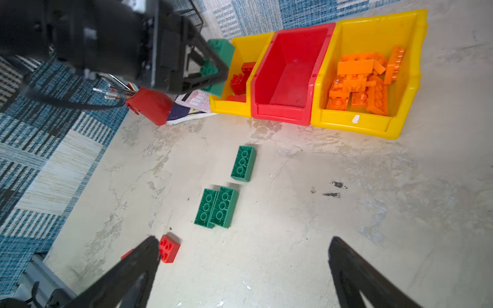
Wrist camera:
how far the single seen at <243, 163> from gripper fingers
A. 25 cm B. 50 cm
A
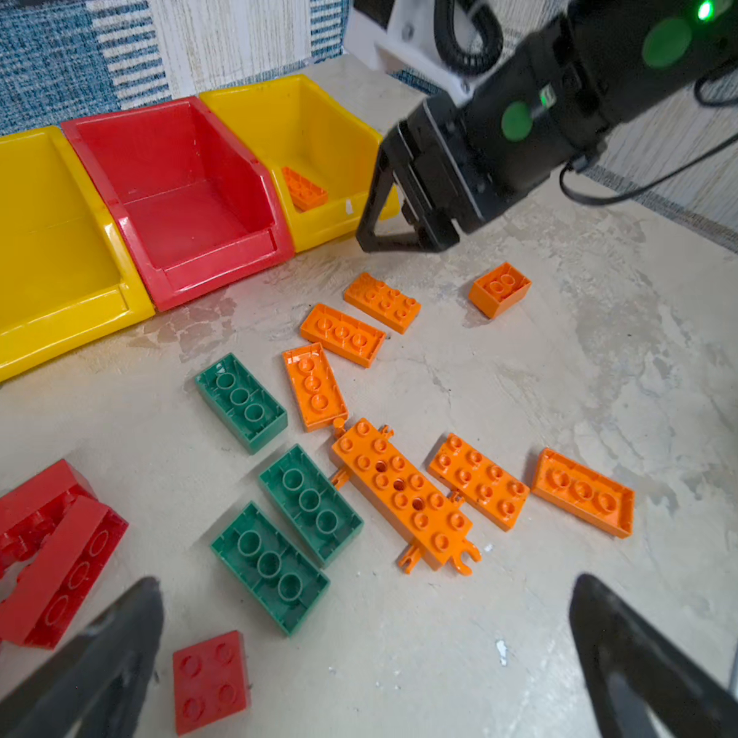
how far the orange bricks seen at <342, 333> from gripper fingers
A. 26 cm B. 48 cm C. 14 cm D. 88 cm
A
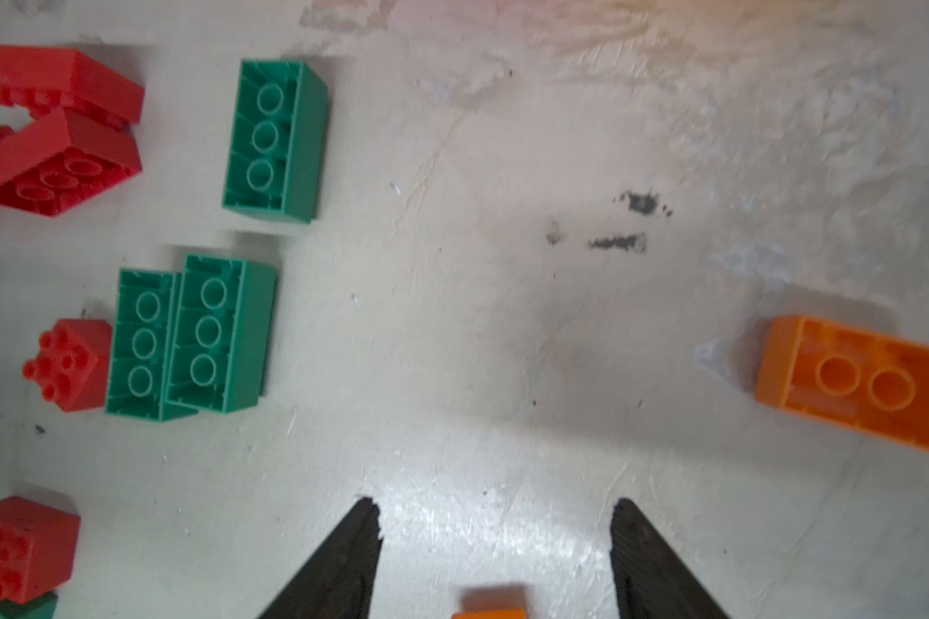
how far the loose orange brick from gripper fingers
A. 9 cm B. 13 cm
B
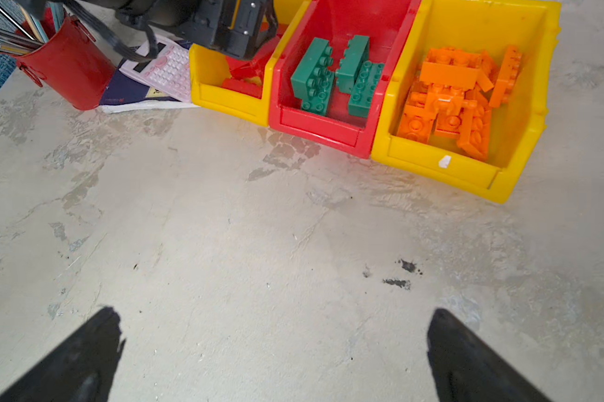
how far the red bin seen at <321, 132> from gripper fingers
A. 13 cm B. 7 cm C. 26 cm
C
